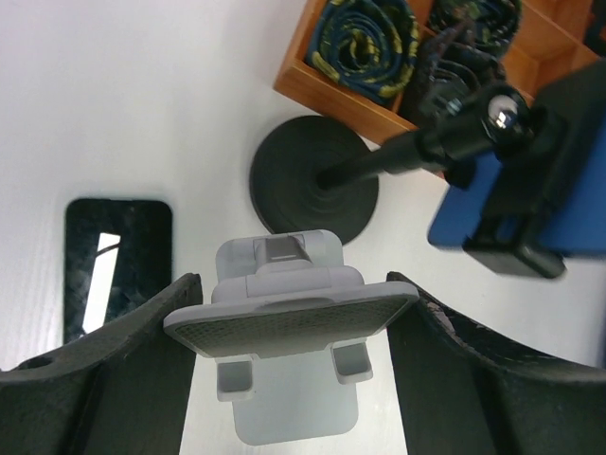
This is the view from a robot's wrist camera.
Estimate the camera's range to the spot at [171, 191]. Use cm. Maybe 30.5 cm.
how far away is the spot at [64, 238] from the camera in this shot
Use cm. The spot at [64, 238] sits about 27.2 cm away.
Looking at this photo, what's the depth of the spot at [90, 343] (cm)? Estimated at 8.4 cm.
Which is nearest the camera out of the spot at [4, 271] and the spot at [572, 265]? Closer: the spot at [4, 271]
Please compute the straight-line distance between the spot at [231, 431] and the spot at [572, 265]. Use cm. Around 39.5 cm.
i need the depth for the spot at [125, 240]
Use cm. The spot at [125, 240] sits about 28.4 cm away.
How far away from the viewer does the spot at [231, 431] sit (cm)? The depth is 31.2 cm.
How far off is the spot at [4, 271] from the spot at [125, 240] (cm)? Best guess: 7.7 cm.
